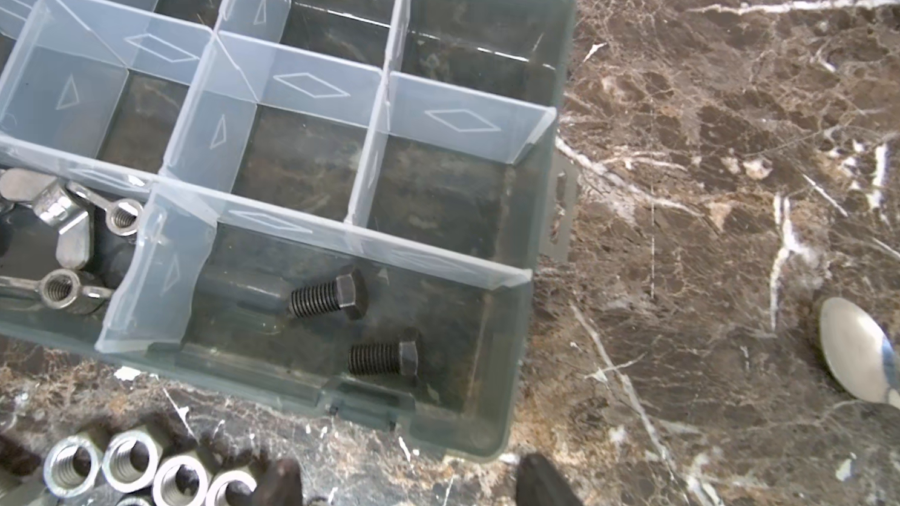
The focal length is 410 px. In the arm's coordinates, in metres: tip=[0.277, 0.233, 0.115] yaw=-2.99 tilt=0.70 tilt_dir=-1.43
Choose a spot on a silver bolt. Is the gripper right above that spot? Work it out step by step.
Silver bolt: at (13, 505)
Going straight down, the gripper lands at: (406, 431)
Gap right in the image: about -0.158 m
Gap up in the image: about -0.029 m
Image right, in the arm's axes = (cos(yaw), sin(yaw)) = (cos(-2.99), sin(-2.99)) = (-0.989, -0.151)
Image up, in the arm's axes = (-sin(yaw), cos(yaw)) = (0.151, -0.989)
Move = gap right * image right + gap up * image up = -0.158 * (-0.989, -0.151) + (-0.029) * (0.151, -0.989) = (0.152, 0.053) m
New position = tip + move = (0.277, 0.233) + (0.152, 0.053) = (0.429, 0.286) m
Distance to move = sqrt(0.152^2 + 0.053^2) = 0.161 m
Lined up (within 0.02 m)? 0.161 >= 0.02, so no
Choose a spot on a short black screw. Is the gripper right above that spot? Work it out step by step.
Short black screw: at (340, 293)
Going straight down, the gripper lands at: (406, 431)
Gap right in the image: about -0.030 m
Gap up in the image: about 0.050 m
Image right, in the arm's axes = (cos(yaw), sin(yaw)) = (cos(-2.99), sin(-2.99)) = (-0.989, -0.151)
Image up, in the arm's axes = (-sin(yaw), cos(yaw)) = (0.151, -0.989)
Move = gap right * image right + gap up * image up = -0.030 * (-0.989, -0.151) + 0.050 * (0.151, -0.989) = (0.037, -0.045) m
New position = tip + move = (0.277, 0.233) + (0.037, -0.045) = (0.314, 0.188) m
Distance to move = sqrt(0.037^2 + (-0.045)^2) = 0.058 m
Lined up (within 0.02 m)? 0.058 >= 0.02, so no
